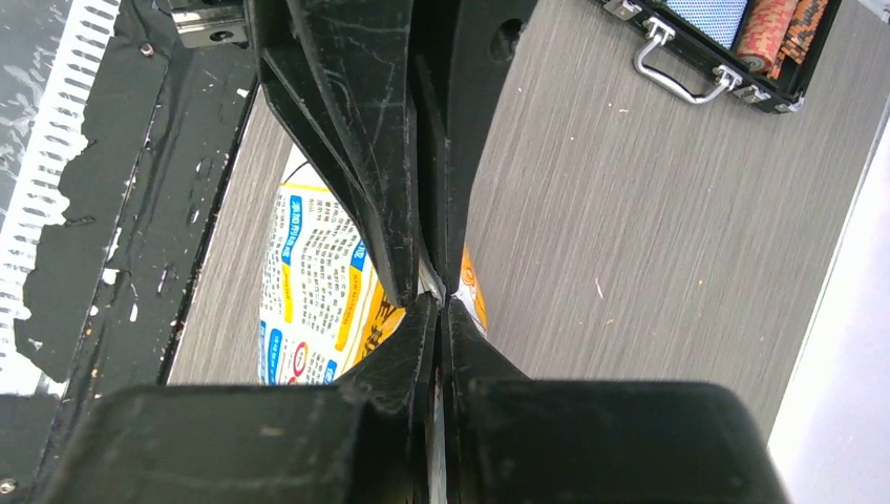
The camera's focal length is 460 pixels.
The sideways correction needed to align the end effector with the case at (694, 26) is 240 millimeters to the right.
